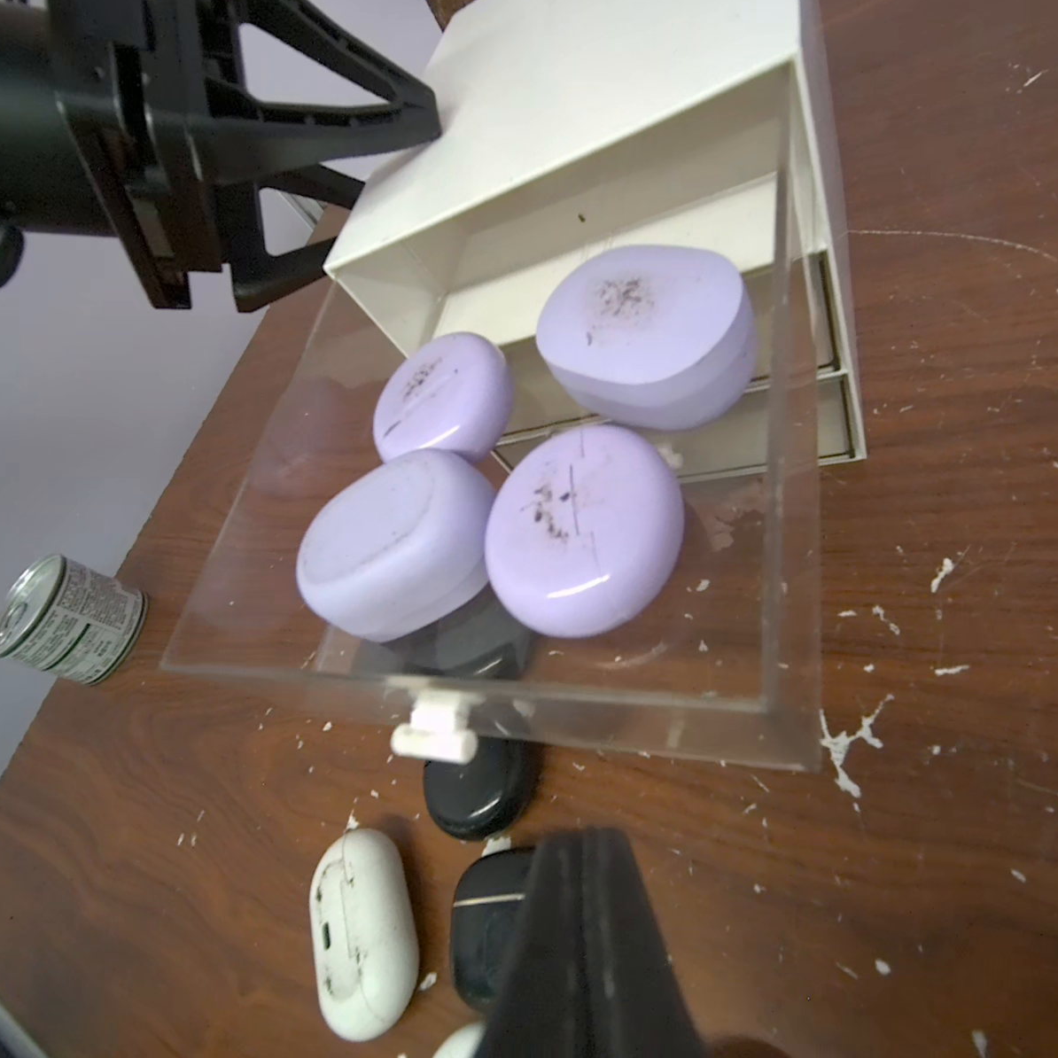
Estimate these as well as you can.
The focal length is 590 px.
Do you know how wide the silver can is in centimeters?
I'd put it at 10.0 cm.
